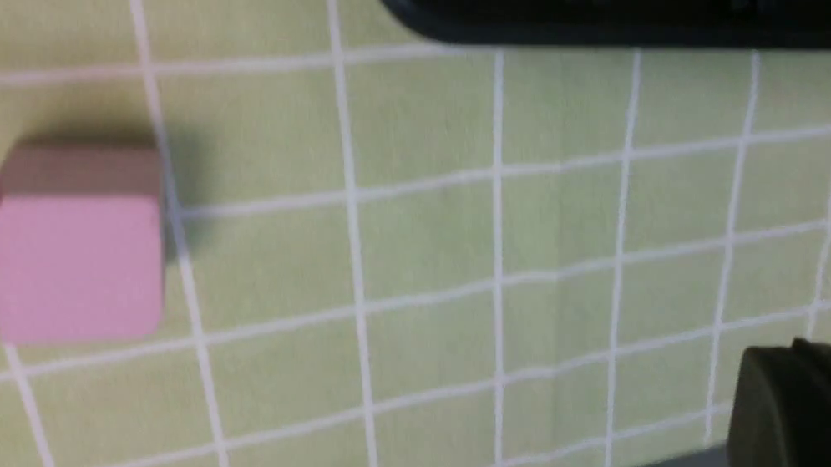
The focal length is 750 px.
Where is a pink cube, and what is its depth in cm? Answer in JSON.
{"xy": [78, 250], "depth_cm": 18.4}
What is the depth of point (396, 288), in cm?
25.3
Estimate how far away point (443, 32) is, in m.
0.212
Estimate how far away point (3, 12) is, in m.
0.181
